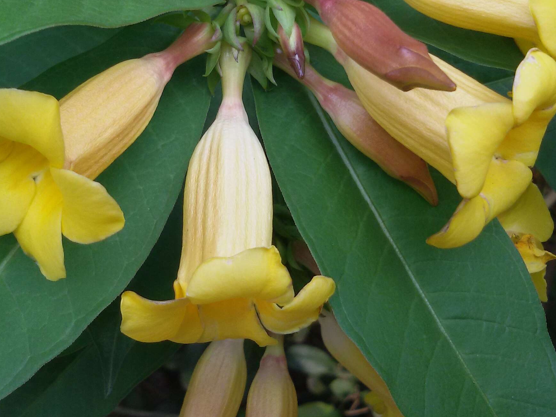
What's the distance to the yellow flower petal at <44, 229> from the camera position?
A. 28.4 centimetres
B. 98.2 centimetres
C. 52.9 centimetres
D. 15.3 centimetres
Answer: D
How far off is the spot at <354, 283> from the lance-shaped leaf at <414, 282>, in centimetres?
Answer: 1.6 centimetres.
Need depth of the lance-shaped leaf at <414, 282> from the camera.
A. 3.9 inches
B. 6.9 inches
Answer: B
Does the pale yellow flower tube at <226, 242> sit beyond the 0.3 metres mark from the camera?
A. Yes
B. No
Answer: B
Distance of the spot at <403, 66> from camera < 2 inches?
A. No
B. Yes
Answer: A
